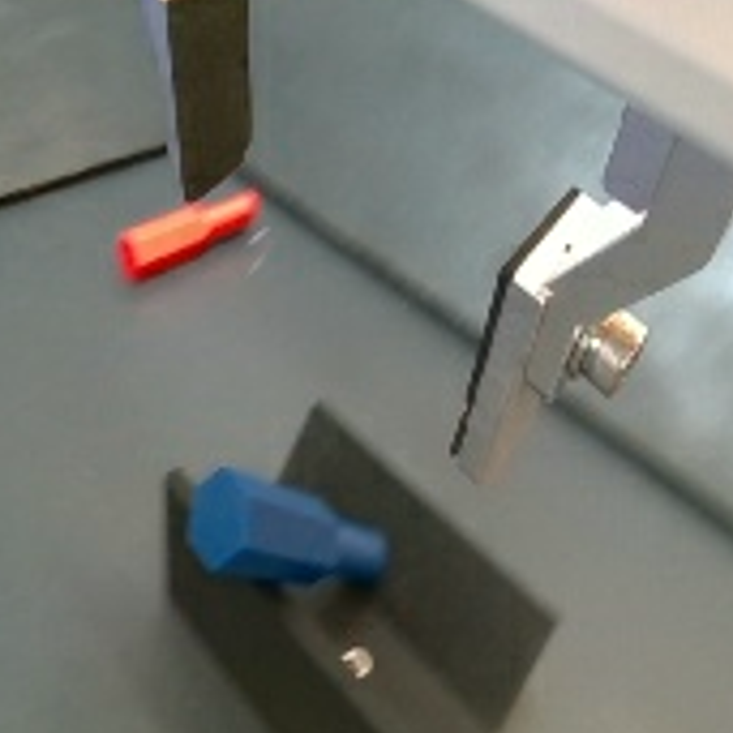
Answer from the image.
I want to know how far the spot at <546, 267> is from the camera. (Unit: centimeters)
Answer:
Its depth is about 11 cm.
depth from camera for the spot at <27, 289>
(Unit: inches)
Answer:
15 in or so.
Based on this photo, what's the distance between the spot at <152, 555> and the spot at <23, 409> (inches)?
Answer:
About 4 in, straight-line.
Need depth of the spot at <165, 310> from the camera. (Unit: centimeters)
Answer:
Roughly 39 cm.
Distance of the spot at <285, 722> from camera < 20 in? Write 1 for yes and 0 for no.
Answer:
1
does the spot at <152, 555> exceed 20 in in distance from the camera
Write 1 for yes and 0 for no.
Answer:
0
